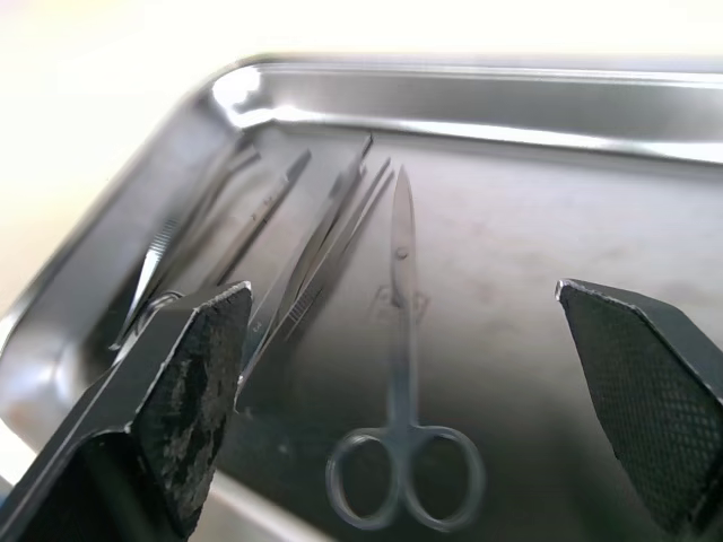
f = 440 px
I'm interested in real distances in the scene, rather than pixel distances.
What is the direct line distance between point column 328, row 260 and point column 691, row 471? Reply in plain English. Just about 0.129m.
please estimate depth for point column 391, row 97
Reply in plain English. That's 0.199m.
Estimate depth: point column 328, row 260. Reply in plain English. Its depth is about 0.172m.
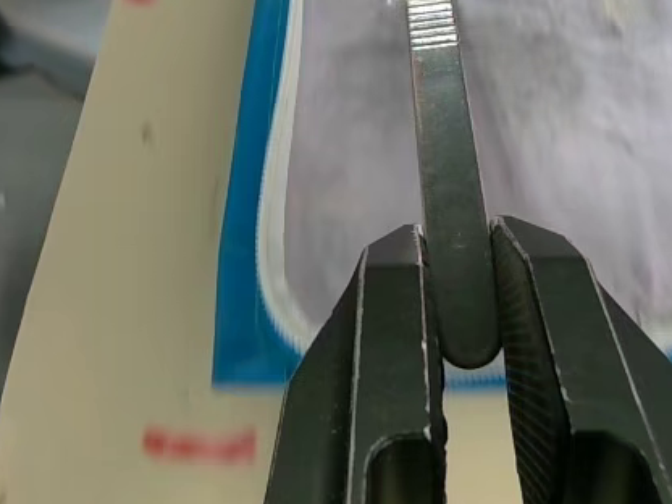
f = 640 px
What is the direct line distance between point column 364, row 412 and point column 627, row 70? Reply in plain English. Just about 0.106m.
please estimate depth for point column 2, row 34
Reply in plain English. That's 0.291m.
Estimate depth: point column 75, row 215. Reply in plain English. Its depth is about 0.137m.
